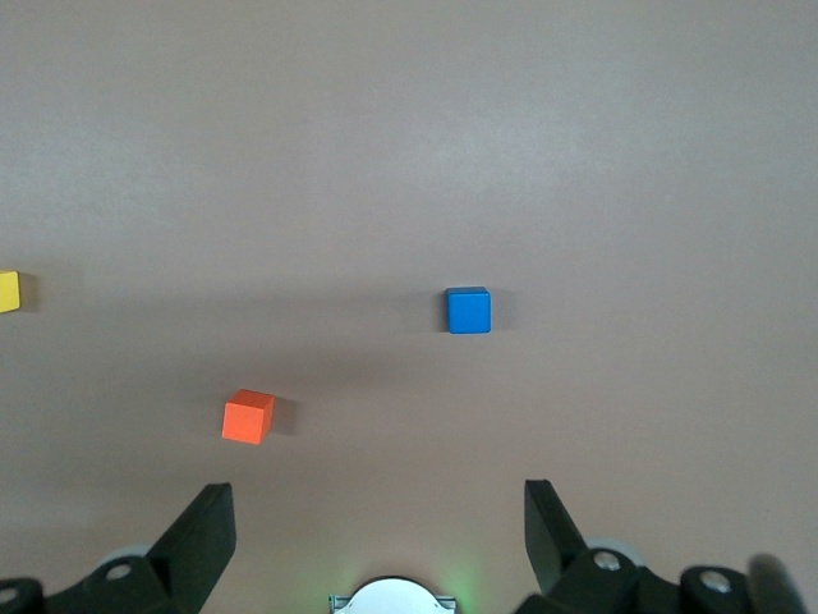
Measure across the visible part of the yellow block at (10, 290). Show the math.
Physical span ≈ 5.0 cm
Endpoints: (10, 271), (10, 310)
Span in pixels = 310 - 271 = 39 px
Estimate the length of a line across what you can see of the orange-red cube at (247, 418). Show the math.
Physical span ≈ 6.5 cm
Endpoints: (243, 442), (253, 391)
Span in pixels = √((253 - 243)² + (442 - 391)²) = 52 px
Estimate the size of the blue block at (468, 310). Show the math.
Physical span ≈ 5.4 cm
Endpoints: (468, 288), (468, 333)
Span in pixels = 333 - 288 = 45 px
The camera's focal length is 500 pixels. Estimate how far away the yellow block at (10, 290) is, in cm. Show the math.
Depth = focal length · physical span / span in pixels = 500 · 5.0 / 39 = 64.1 cm
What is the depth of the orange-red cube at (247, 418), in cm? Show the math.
Depth = focal length · physical span / span in pixels = 500 · 6.5 / 52 = 62.5 cm
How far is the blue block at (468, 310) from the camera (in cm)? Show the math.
Depth = focal length · physical span / span in pixels = 500 · 5.4 / 45 = 60.0 cm
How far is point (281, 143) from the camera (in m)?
0.607
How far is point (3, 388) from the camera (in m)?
0.678
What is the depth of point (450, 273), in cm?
63.3
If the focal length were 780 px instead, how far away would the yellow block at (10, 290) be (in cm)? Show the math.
Depth = focal length · physical span / span in pixels = 780 · 5.0 / 39 = 100.0 cm
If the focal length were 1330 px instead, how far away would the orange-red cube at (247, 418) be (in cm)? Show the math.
Depth = focal length · physical span / span in pixels = 1330 · 6.5 / 52 = 166.2 cm
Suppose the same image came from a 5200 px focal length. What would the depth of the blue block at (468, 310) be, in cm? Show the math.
Depth = focal length · physical span / span in pixels = 5200 · 5.4 / 45 = 624.0 cm
